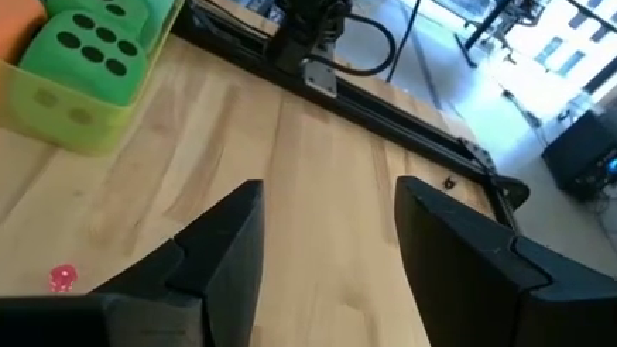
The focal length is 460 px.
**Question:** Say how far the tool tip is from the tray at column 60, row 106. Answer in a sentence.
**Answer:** It's 30.2 cm.

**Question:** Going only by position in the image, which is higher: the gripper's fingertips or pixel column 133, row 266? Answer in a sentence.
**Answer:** In the image, the gripper's fingertips appear higher than pixel column 133, row 266.

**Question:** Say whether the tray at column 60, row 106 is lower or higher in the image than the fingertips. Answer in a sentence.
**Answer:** The tray at column 60, row 106 is higher in the image.

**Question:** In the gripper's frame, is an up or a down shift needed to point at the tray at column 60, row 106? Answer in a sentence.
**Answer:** Go down.

